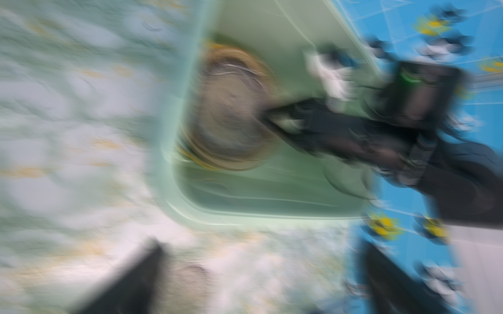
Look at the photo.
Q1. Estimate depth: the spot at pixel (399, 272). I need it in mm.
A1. ~74 mm

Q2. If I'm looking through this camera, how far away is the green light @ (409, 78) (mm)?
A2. ~199 mm

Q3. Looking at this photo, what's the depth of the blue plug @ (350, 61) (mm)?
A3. ~266 mm

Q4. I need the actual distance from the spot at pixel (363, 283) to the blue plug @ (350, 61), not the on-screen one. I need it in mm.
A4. ~267 mm

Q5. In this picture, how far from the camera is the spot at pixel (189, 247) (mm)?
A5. ~344 mm

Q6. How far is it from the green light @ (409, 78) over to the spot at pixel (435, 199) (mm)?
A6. ~133 mm

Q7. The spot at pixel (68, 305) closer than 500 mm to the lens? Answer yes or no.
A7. yes

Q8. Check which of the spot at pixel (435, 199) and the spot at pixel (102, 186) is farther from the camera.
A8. the spot at pixel (102, 186)

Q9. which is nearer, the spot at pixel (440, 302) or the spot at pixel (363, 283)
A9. the spot at pixel (440, 302)

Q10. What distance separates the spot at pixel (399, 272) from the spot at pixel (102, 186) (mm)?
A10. ~308 mm

